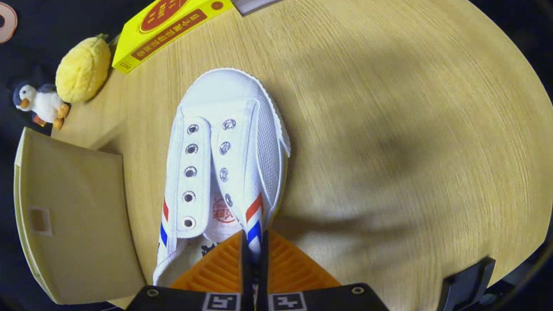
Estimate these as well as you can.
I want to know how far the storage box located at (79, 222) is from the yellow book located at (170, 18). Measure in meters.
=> roughly 0.392 m
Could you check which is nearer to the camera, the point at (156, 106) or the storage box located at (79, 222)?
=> I'd say the storage box located at (79, 222).
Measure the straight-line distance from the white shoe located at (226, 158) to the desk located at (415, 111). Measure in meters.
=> I get 0.173 m.
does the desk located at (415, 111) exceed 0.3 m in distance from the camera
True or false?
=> False.
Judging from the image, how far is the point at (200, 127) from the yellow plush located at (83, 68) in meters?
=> That's roughly 0.438 m.
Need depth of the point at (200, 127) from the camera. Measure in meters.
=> Roughly 0.152 m from the viewpoint.
